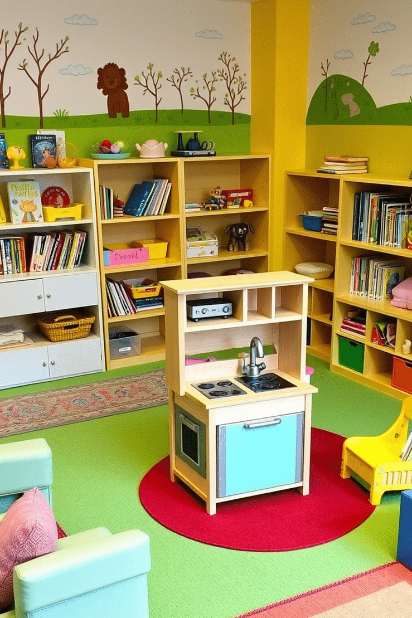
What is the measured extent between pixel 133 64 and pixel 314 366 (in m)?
2.68

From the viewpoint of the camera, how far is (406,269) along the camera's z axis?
17.4 feet

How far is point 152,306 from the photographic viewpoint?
18.9 ft

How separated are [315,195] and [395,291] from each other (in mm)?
1425

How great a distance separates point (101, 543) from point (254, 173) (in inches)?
165

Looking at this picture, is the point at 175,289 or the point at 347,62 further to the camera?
the point at 347,62

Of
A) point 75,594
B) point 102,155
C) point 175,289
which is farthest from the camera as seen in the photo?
point 102,155

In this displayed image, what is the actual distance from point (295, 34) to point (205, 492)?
387 cm

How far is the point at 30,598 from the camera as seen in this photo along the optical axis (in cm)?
222

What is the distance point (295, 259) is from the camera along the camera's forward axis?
20.2ft

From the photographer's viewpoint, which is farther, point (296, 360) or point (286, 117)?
point (286, 117)

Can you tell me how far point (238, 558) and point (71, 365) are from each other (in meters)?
2.59

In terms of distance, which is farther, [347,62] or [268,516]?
[347,62]

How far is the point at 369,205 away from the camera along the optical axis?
516 cm

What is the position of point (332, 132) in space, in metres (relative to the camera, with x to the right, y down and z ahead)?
(1.00, -1.39, 5.80)

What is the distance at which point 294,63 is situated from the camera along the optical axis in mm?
5865

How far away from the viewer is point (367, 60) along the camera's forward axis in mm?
5387

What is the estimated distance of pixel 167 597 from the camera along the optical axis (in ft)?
9.49

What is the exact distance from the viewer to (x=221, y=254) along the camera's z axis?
6018 millimetres

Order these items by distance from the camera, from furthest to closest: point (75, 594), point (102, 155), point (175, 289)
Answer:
point (102, 155), point (175, 289), point (75, 594)

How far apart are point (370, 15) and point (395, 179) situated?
1.29m

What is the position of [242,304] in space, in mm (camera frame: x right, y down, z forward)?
(179, -21, 3589)

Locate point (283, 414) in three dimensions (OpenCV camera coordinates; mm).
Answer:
(381, 518, 3555)
